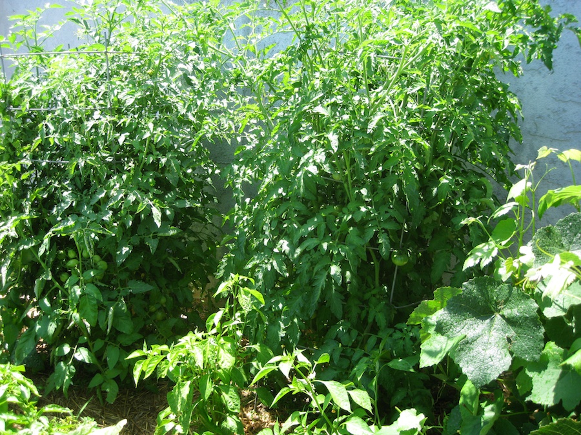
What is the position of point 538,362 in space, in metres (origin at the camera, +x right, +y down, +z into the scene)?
(0.75, 0.44, 1.62)

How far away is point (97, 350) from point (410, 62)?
1957mm

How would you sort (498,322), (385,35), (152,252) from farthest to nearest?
1. (152,252)
2. (385,35)
3. (498,322)

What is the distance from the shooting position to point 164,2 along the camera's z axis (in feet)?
8.16

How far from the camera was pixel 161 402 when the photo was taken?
2.67 meters

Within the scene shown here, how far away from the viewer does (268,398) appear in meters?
2.25

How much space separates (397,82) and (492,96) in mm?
397

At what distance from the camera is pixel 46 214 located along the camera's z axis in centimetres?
262

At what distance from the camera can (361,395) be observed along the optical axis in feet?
6.17

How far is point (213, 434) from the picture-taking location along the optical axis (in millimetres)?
2037

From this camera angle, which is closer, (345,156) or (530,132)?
(345,156)

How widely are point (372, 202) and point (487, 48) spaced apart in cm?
71

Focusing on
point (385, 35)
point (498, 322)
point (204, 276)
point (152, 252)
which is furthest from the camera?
point (204, 276)

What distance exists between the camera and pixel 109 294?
257 centimetres

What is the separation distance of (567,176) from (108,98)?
2315mm

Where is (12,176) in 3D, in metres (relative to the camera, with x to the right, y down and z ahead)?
(-1.32, -0.20, 2.55)

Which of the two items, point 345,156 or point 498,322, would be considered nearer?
point 498,322

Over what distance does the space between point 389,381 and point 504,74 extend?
1.70 m

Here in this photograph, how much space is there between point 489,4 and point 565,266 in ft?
3.31

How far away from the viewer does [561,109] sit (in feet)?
8.84

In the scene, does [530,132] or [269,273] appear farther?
[530,132]

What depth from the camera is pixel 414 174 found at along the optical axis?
6.77 feet

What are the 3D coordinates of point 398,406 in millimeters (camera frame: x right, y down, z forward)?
(431, 754, 2145)
